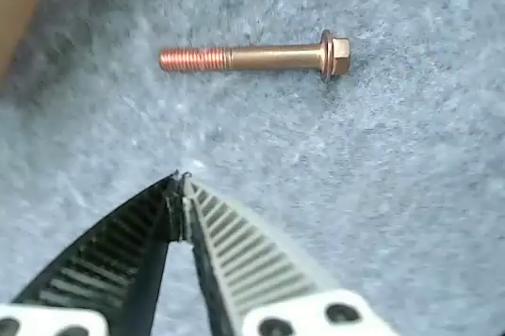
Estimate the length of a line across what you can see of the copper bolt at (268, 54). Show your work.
Actual span ≈ 7.5 cm
Edges: (159, 54), (350, 54)
Span in the image = 350 − 159 = 191 px
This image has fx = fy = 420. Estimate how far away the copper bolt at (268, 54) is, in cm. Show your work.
Distance from the camera = focal length × actual span ÷ span in the image = 420 × 7.5 ÷ 191 = 16.5 cm
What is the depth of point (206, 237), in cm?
10.4
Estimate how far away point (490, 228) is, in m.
0.202
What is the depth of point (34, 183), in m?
0.207
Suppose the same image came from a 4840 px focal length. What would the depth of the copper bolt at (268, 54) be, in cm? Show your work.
Distance from the camera = focal length × actual span ÷ span in the image = 4840 × 7.5 ÷ 191 = 190.1 cm
